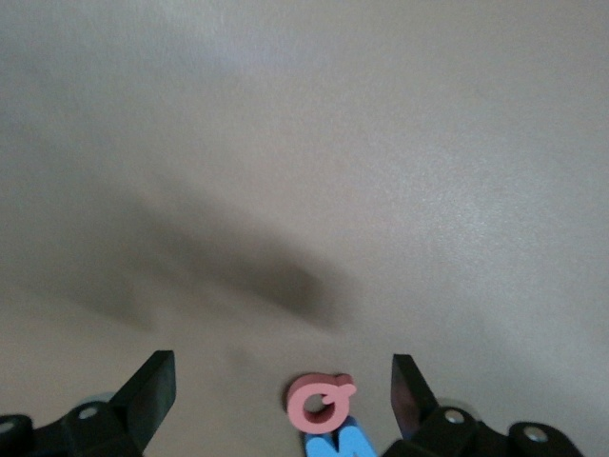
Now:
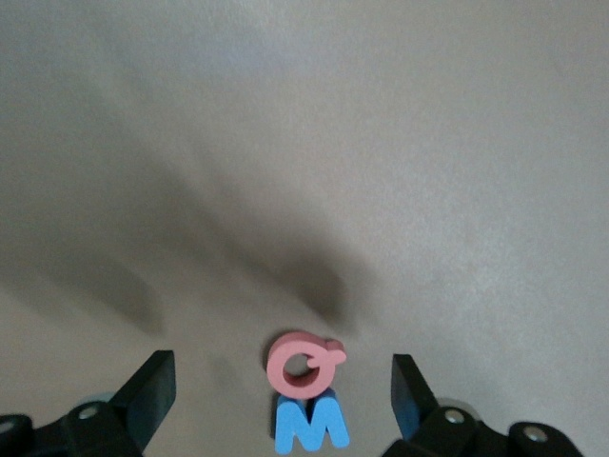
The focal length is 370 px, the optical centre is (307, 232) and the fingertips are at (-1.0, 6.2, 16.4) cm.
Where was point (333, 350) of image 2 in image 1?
[343, 384]
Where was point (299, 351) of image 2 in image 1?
[313, 393]
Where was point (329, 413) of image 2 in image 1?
[354, 440]
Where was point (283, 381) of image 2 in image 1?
[305, 421]
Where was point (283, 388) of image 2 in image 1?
[306, 427]
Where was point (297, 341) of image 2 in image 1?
[310, 384]
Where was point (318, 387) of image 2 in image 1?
[337, 420]
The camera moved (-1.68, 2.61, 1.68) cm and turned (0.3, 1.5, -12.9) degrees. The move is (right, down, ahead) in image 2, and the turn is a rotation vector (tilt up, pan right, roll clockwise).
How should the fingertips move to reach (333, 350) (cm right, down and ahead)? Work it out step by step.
Same point in image 1: (343, 384)
Lens distortion: small
Corrected for the turn = (343, 384) rotated by (-0.3, -1.5, 12.9) degrees = (298, 389)
Disparity in y = 389 - 350 = 39 px
Pixels from centre = 389 - 232 = 157 px
Depth = (focal length * move down - pixels from centre * move ahead) / disparity = (370 * 2.61 - 157 * 1.68) / 39 = (965.7 - 263.76) / 39 = 701.94 / 39 = 18.0 cm
Right of the camera = (x - centre x) * depth / focal length = (333 - 307) * 18.0 / 370 = 1.3 cm
Down from the camera = (y - centre y) * depth / focal length = (350 - 232) * 18.0 / 370 = 5.7 cm
From the fingertips = (right, down, depth) - fingertips = (1.3, 5.7, 18.0) - (-1.0, 6.2, 16.4) = (2.3, -0.5, 1.6) cm
Would closing now pinch that exact spot? no
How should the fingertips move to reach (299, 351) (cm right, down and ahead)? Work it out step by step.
Same point in image 1: (313, 393)
Lens distortion: small
Corrected for the turn = (313, 393) rotated by (-0.3, -1.5, 12.9) degrees = (267, 392)
Disparity in y = 392 - 351 = 41 px
Pixels from centre = 392 - 232 = 160 px
Depth = (focal length * move down - pixels from centre * move ahead) / disparity = (370 * 2.61 - 160 * 1.68) / 41 = (965.7 - 268.8) / 41 = 696.9 / 41 = 17.0 cm
Right of the camera = (x - centre x) * depth / focal length = (299 - 307) * 17.0 / 370 = -0.4 cm
Down from the camera = (y - centre y) * depth / focal length = (351 - 232) * 17.0 / 370 = 5.5 cm
From the fingertips = (right, down, depth) - fingertips = (-0.4, 5.5, 17.0) - (-1.0, 6.2, 16.4) = (0.6, -0.7, 0.6) cm
Would closing now pinch that exact spot? maybe
